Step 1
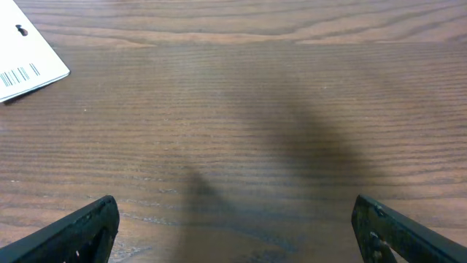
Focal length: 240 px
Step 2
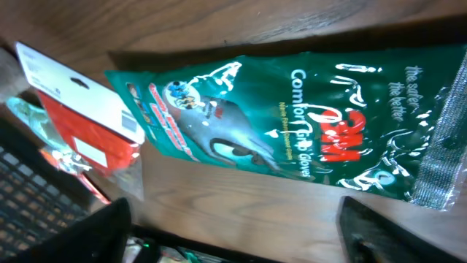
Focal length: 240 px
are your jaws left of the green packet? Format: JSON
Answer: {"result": true}
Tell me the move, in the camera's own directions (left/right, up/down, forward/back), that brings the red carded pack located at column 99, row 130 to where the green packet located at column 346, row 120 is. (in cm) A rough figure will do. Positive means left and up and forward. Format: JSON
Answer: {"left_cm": -27, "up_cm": 1, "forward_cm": -17}
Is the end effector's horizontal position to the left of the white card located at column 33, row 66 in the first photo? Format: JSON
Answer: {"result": false}
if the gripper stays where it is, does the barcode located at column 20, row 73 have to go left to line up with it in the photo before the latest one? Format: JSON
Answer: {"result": false}
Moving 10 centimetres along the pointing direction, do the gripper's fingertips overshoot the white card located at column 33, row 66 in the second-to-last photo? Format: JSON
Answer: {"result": false}
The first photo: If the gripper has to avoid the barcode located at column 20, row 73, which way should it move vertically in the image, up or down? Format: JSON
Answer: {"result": "down"}
